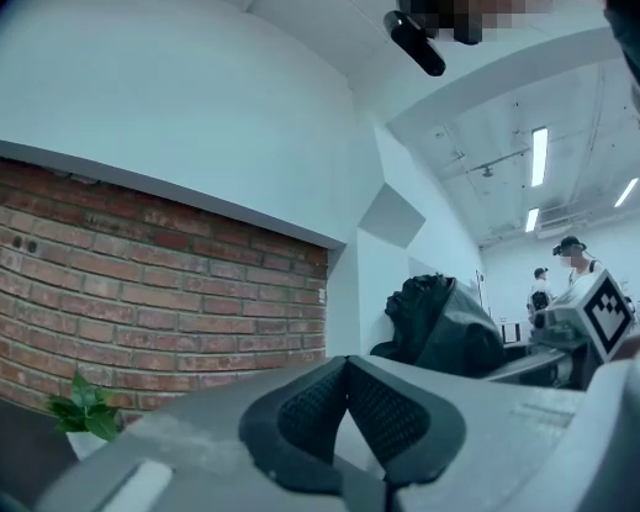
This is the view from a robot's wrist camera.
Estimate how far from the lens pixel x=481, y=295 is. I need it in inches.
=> 87.2 in.
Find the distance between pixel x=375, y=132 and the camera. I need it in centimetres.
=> 75.9 cm.
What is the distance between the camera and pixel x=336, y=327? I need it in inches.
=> 28.0 in.
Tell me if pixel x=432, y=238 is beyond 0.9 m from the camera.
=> Yes.
